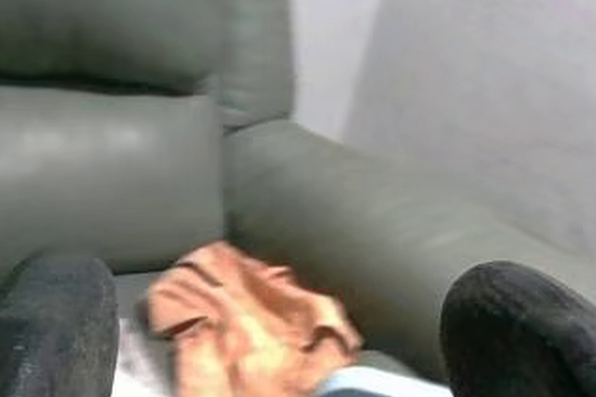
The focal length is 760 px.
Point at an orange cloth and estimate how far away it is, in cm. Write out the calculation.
Location: (257, 339)
Edges: (176, 356), (324, 297)
Size in the image = √((324 − 176)² + (356 − 297)²) = 159 px
Actual size ≈ 19.4 cm
Distance = focal length × actual size ÷ size in the image = 760 × 19.4 ÷ 159 = 92.7 cm
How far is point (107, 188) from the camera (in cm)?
98.2
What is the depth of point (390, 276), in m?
0.909
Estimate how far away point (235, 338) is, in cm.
87.4
